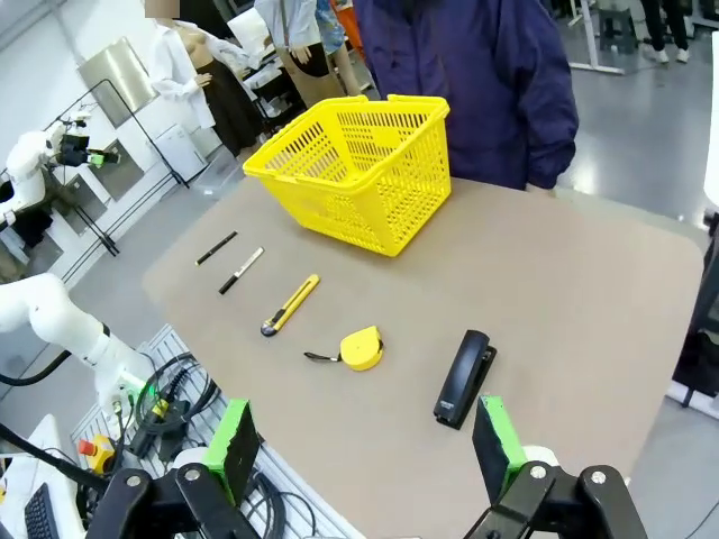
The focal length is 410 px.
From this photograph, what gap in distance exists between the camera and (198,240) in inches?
41.51

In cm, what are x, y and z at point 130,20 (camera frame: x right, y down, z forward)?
(-231.4, -260.2, 305.5)

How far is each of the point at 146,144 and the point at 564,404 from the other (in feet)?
14.319

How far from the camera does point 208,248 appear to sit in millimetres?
1000

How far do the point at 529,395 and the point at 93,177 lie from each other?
4.285 meters

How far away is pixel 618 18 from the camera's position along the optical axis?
268.2 cm

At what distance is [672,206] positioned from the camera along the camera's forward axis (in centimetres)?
155.3

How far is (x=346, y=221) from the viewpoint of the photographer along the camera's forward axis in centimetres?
68.5

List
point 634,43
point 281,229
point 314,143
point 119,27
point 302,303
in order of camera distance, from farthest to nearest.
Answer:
point 119,27
point 634,43
point 281,229
point 314,143
point 302,303

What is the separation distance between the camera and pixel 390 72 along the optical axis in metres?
0.840

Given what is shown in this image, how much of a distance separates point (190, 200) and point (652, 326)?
385.0 centimetres

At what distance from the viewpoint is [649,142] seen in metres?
1.886

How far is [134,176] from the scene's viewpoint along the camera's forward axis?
3711 mm

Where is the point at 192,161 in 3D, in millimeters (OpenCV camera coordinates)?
(-1730, -1212, 3856)

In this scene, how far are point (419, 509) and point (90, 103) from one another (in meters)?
4.310

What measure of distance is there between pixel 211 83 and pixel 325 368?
6.908 ft

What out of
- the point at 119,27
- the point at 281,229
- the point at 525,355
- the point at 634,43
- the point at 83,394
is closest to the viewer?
the point at 525,355

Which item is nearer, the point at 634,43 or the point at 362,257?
the point at 362,257

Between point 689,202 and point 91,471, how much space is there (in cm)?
254.9

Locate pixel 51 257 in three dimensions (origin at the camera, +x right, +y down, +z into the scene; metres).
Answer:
(-3.139, -0.208, 3.297)

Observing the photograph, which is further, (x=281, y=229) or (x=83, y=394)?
(x=83, y=394)

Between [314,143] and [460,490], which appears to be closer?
[460,490]

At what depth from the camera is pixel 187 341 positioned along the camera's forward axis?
30.83 inches
